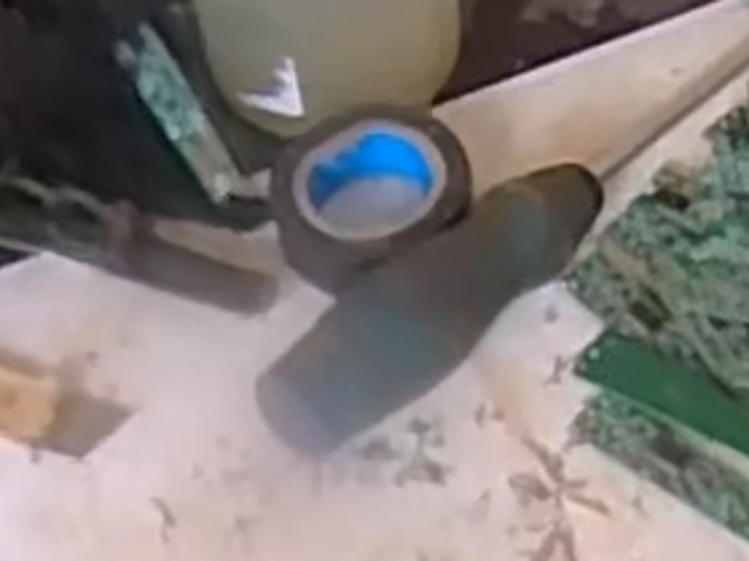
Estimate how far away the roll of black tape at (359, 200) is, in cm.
46.9
